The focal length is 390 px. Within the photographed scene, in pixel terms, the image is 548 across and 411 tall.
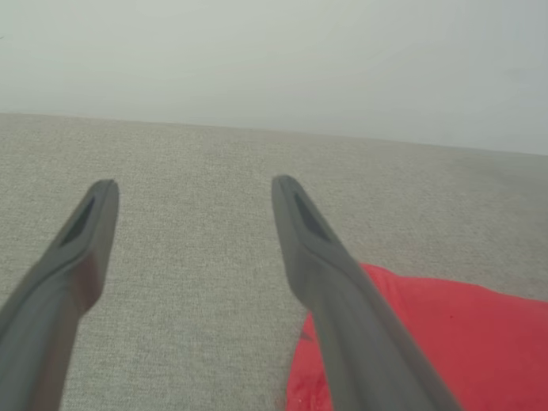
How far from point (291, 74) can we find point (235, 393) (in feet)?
1.740

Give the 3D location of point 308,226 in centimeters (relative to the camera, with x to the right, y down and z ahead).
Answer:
(0.7, 0.5, 8.9)

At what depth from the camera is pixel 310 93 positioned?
671mm

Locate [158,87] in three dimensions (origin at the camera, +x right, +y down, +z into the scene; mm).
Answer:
(-194, -200, 622)

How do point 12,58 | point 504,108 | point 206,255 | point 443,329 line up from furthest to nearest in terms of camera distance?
point 504,108 > point 12,58 > point 206,255 > point 443,329

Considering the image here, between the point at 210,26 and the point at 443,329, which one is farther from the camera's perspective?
the point at 210,26

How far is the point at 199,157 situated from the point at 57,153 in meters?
0.150

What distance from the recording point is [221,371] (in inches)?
9.20

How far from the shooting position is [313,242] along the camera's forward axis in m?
0.084

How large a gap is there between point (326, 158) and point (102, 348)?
0.311 m

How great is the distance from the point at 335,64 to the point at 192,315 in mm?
518

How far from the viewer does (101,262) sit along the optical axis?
8.1cm

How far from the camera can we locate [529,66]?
702 mm

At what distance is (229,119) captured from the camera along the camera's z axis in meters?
0.679

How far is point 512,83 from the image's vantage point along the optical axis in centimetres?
71.9

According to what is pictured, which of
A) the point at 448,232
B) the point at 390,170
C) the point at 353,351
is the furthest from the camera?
the point at 390,170

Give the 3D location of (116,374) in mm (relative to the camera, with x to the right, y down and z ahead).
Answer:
(-89, 96, 218)

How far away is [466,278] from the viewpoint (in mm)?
330

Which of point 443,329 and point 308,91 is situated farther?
point 308,91

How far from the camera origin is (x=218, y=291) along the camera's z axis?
0.900 feet

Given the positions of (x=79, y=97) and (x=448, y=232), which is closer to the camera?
(x=448, y=232)

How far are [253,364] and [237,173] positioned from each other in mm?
200

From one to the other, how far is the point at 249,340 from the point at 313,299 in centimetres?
18.4
